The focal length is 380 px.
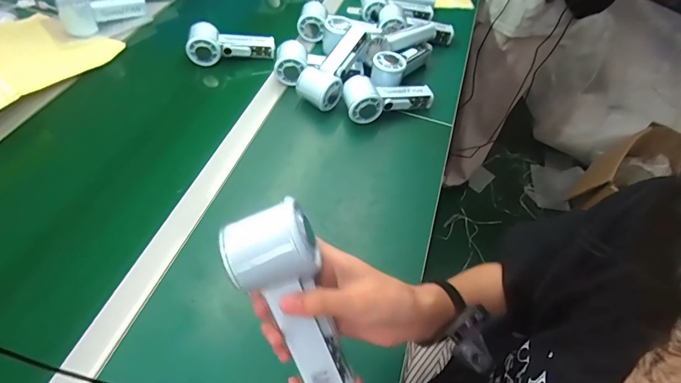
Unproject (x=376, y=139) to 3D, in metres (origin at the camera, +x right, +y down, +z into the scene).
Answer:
(0.059, -0.085, 0.622)

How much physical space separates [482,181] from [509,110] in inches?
17.72

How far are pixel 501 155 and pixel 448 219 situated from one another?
19.72 inches

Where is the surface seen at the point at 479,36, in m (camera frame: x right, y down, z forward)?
(0.393, -0.438, 1.065)

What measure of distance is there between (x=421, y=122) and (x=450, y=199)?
92.6 centimetres

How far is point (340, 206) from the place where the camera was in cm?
53.7

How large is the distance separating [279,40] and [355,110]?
55.6cm

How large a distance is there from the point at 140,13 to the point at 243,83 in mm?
261

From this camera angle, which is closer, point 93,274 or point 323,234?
point 323,234

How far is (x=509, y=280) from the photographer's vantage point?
39.3cm

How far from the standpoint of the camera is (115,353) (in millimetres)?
392

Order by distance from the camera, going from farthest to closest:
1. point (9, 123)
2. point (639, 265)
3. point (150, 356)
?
point (9, 123)
point (150, 356)
point (639, 265)

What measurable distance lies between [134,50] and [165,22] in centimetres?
13.6

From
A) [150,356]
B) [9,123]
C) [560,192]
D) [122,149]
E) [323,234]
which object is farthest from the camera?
[560,192]

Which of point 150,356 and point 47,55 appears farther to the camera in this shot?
point 47,55

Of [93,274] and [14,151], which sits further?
[93,274]

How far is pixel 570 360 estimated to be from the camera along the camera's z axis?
0.267 metres

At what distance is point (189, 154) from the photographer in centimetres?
81.7

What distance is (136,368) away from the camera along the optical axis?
38.9 cm

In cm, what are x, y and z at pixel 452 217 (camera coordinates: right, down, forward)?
(43.6, 10.0, 146.8)

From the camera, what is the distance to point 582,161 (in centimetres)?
153.6

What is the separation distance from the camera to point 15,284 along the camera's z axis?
695mm

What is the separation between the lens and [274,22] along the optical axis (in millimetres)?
1002
